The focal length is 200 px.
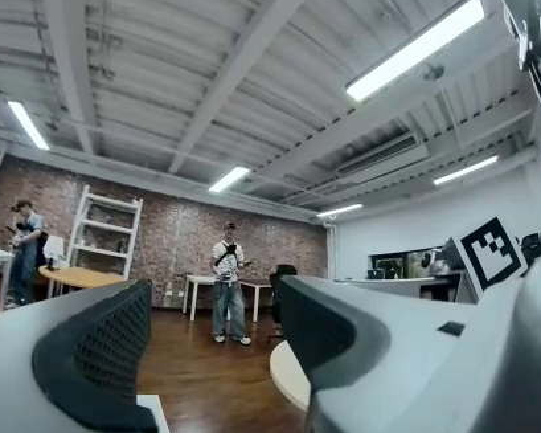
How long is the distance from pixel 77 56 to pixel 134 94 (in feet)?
2.994

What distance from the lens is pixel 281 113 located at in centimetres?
248.3

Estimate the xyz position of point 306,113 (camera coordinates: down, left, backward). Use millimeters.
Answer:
(-1358, -536, -2509)

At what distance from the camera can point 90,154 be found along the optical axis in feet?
8.183

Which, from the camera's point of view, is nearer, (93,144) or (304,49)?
(304,49)

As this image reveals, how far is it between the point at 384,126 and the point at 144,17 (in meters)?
3.367

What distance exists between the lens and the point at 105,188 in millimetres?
3057

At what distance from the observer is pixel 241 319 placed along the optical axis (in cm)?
282.1

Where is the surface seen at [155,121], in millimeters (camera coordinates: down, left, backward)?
(-1412, 1680, -2398)

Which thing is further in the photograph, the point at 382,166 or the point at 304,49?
the point at 382,166

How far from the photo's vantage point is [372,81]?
4.244 ft

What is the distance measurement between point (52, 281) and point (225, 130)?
3.652m

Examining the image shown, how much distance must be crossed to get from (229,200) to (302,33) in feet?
12.944

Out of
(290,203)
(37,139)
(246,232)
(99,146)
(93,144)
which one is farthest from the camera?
(290,203)

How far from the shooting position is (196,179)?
4.411 m

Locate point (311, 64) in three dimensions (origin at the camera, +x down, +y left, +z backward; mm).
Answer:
(-1525, -512, -1736)

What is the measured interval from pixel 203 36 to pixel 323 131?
2120mm

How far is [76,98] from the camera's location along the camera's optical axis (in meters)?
1.290

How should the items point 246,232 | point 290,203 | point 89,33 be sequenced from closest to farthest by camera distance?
point 89,33 < point 246,232 < point 290,203

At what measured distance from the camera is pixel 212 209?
458.2cm

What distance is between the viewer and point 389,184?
5.199m

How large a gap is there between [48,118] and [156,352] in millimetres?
3584
